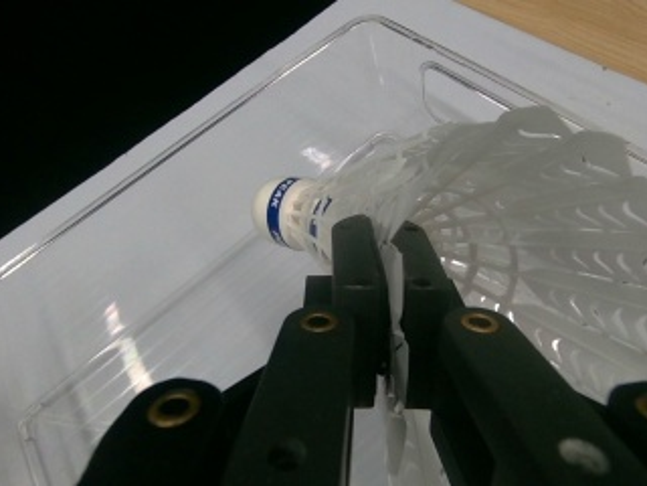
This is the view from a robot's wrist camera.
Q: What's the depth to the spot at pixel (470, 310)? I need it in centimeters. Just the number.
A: 7.5
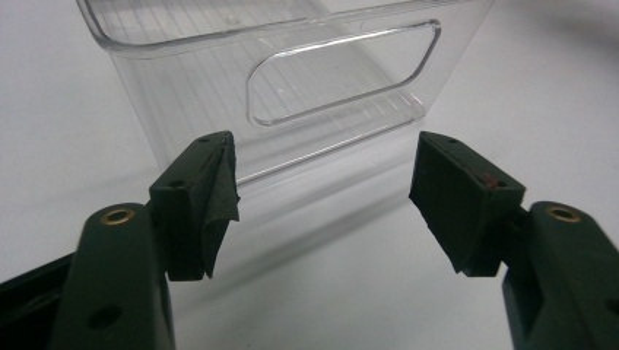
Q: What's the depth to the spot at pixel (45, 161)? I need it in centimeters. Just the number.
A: 14.5
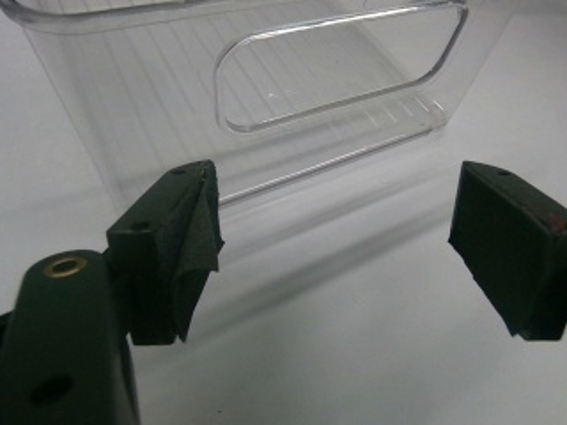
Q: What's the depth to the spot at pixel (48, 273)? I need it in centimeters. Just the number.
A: 7.2
